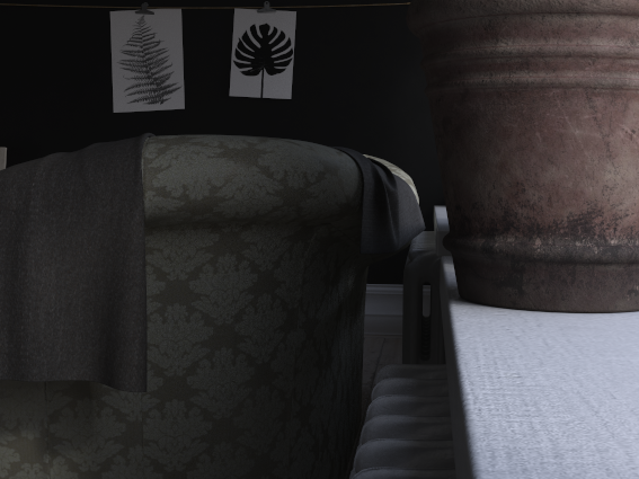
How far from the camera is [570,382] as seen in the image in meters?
0.69

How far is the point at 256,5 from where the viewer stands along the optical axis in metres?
6.50

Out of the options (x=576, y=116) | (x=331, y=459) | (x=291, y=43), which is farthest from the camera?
(x=291, y=43)

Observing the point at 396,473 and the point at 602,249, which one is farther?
the point at 602,249

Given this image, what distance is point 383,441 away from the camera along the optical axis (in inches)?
35.2

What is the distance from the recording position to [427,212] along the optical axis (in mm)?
6468

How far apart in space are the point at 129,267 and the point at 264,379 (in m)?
0.55

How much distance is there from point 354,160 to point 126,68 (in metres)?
4.33

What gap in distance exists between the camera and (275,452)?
2.68 meters

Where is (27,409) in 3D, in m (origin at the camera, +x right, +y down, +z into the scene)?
(-0.70, 0.41, 2.52)

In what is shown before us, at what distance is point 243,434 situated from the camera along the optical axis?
2.59 meters

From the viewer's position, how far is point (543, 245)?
1020 mm

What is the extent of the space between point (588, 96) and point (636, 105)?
51 mm

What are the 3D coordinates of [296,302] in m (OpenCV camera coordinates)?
(-0.06, 0.17, 2.71)

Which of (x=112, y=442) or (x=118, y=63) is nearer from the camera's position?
(x=112, y=442)

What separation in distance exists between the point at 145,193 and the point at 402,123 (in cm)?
433

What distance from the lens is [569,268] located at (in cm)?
102

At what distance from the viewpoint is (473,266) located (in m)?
1.09

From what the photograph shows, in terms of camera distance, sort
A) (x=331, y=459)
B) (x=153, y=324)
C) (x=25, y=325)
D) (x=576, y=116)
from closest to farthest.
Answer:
(x=576, y=116) → (x=25, y=325) → (x=153, y=324) → (x=331, y=459)

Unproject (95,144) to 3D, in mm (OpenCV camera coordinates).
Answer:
(-515, -220, 2365)

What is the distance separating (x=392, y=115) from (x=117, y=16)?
74.8 inches

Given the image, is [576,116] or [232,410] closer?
[576,116]

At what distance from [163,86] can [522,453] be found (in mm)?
6285
